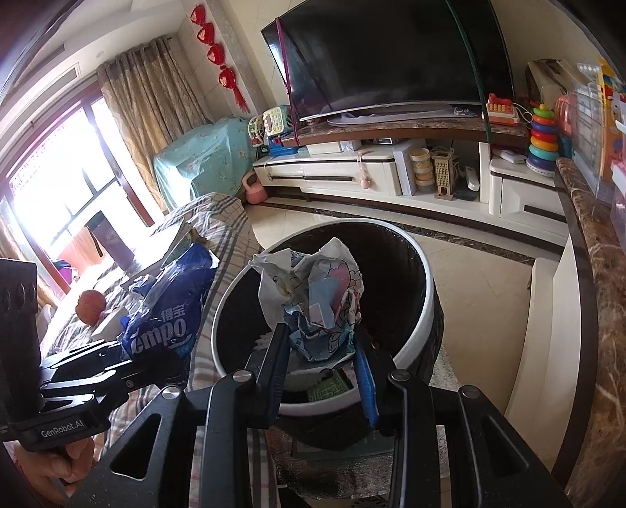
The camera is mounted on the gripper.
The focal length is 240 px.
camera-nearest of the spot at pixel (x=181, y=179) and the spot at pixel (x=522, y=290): The spot at pixel (x=522, y=290).
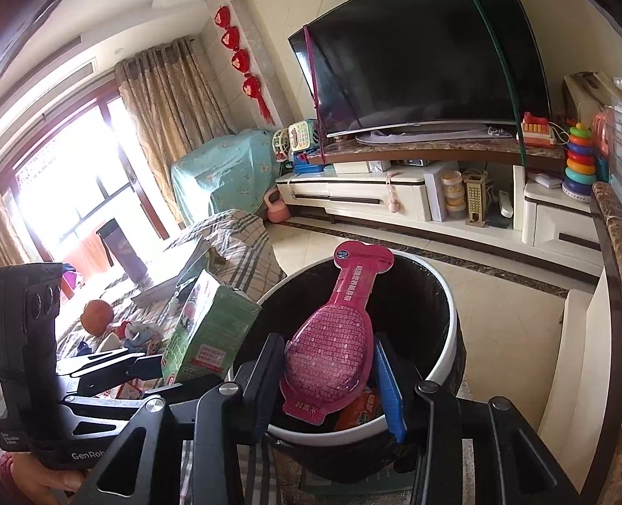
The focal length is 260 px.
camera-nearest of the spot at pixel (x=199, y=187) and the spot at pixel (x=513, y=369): The spot at pixel (x=513, y=369).
